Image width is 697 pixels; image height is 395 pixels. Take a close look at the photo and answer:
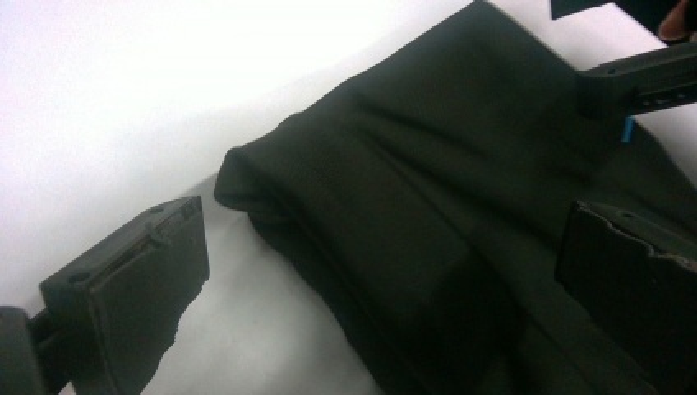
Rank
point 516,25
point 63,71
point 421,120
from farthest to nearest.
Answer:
point 516,25 > point 421,120 > point 63,71

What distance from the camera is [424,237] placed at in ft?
0.43

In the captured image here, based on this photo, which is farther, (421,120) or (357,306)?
(421,120)

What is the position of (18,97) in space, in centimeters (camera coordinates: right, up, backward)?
(-10.8, 3.3, -11.6)

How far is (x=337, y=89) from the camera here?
6.28 inches

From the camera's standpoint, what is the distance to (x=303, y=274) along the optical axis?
0.10m

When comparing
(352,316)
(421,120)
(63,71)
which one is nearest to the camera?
(352,316)

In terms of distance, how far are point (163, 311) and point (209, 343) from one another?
37 mm

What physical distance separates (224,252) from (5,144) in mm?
74

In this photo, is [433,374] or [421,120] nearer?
[433,374]

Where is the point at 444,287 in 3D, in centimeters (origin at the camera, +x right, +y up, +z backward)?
(3.3, -3.1, -12.3)

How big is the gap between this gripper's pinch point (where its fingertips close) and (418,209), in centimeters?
3.1

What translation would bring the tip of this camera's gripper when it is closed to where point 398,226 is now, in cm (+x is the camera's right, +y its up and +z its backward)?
(0.8, -0.3, -1.6)

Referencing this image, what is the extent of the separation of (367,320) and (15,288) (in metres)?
0.10

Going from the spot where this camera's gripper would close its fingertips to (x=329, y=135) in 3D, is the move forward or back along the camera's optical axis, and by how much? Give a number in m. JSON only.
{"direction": "forward", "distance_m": 0.022}

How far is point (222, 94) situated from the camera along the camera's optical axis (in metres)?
0.14

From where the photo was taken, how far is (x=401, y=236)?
127 millimetres

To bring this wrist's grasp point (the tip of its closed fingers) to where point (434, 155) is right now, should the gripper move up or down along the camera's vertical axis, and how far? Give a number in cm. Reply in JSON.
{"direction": "up", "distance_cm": 2.6}

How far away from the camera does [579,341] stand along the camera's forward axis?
13.4 centimetres

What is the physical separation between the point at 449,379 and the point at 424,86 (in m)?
0.13

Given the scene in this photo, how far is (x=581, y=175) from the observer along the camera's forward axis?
7.28 inches

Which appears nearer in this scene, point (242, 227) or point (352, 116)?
point (242, 227)

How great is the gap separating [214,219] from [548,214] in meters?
0.14

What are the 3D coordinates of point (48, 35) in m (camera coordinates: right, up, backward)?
(-0.109, 0.059, -0.129)

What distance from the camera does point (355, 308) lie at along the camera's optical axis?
0.346ft

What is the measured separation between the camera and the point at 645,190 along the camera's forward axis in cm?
19.0

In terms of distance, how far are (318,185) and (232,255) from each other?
0.119 ft
